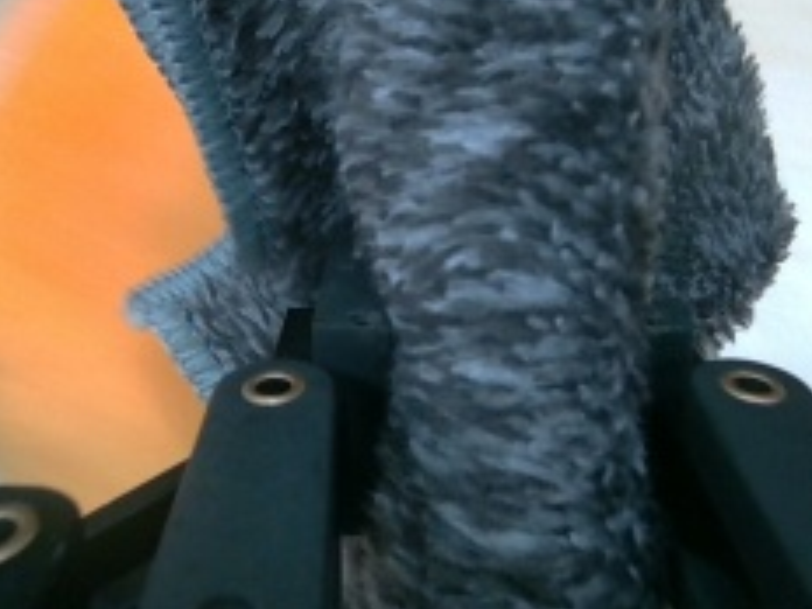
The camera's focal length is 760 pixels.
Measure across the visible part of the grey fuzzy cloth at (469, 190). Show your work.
True size ≈ 7.2 cm
Opposite edges: (230, 236), (766, 135)
Size in pixels = √((766 − 230)² + (236 − 135)²) = 545 px
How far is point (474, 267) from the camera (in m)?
0.07
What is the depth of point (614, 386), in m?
0.07
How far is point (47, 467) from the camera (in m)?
0.21
